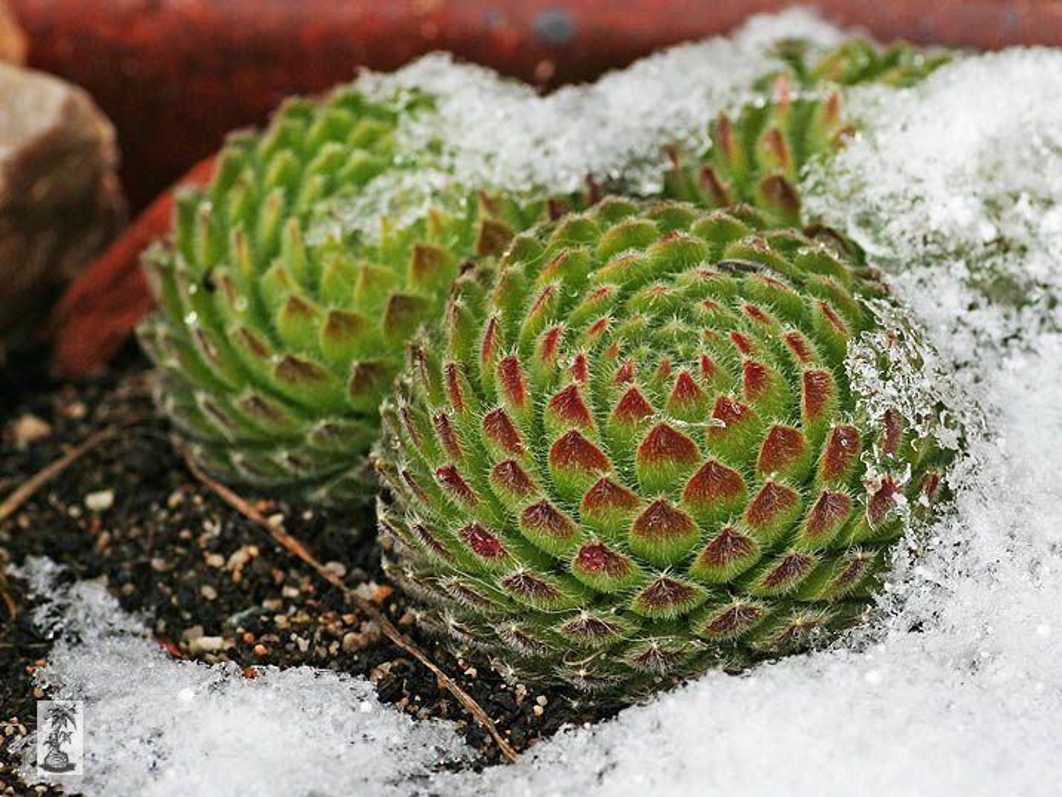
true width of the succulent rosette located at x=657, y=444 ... 5 cm
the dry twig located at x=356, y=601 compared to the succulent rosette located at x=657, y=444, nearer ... the succulent rosette
